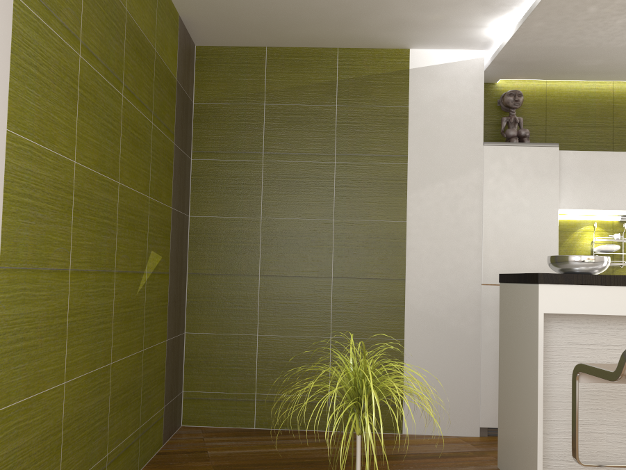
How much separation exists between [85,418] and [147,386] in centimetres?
94

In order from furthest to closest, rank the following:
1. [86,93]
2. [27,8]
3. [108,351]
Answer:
[108,351], [86,93], [27,8]

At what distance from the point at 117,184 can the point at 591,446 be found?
2.71 meters

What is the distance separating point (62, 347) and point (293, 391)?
2.34 metres

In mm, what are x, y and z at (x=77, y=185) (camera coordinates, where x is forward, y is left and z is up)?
(2370, 914, 190)

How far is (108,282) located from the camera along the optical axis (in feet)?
9.02

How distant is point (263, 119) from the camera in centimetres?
448

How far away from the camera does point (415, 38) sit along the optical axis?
4.31 meters

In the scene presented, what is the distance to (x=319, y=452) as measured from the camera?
3.80 metres

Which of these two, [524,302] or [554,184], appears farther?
[554,184]

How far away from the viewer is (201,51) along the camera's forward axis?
4518 mm

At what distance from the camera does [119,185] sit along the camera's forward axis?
2.87 meters

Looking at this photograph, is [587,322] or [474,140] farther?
[474,140]

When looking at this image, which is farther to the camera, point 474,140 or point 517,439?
point 474,140

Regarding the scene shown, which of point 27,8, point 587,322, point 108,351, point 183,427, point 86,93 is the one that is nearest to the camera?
point 27,8

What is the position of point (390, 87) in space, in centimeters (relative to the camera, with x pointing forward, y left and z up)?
(449, -56, 106)

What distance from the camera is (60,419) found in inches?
88.8

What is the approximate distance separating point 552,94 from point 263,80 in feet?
7.56

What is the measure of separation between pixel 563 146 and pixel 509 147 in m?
0.74

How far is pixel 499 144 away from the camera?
4.45 meters

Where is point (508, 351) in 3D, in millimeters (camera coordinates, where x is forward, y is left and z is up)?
(3494, -1100, -656)

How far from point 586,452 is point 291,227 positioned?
2.31 m

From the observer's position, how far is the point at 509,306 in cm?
350
